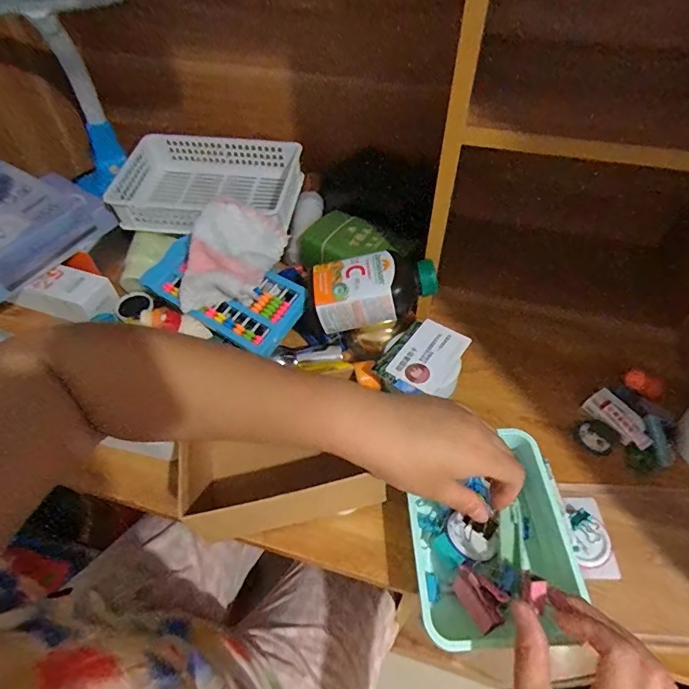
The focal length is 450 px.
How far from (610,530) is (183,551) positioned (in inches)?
19.62

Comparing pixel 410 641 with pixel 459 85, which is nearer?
pixel 459 85

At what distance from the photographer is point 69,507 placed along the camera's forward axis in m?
0.578

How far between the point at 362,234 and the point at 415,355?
0.655ft

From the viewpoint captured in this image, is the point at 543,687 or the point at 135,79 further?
the point at 135,79

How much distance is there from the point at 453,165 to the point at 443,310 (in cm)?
20.8

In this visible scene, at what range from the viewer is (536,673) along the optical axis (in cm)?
27.6

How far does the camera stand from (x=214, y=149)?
639 mm

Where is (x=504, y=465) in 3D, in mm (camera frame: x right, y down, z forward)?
(113, 86, 319)

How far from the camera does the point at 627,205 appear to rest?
52.5 cm

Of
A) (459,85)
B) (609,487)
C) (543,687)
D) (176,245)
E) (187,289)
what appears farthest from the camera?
(176,245)

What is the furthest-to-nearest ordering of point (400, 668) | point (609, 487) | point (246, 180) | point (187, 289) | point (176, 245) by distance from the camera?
point (400, 668), point (246, 180), point (176, 245), point (187, 289), point (609, 487)

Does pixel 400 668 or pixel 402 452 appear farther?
pixel 400 668

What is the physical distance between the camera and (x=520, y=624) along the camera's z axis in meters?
0.290

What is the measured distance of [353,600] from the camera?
55.7 centimetres

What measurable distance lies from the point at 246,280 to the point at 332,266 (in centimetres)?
9.5

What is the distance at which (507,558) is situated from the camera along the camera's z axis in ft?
1.253

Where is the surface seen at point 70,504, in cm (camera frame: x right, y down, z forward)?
(-35.1, 20.5, 57.8)

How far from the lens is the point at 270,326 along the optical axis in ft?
1.597

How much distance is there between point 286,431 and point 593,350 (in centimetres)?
41.4

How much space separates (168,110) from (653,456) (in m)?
0.891

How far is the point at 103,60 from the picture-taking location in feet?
2.064

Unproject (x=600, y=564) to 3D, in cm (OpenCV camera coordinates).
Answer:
(22.0, 18.9, 38.6)
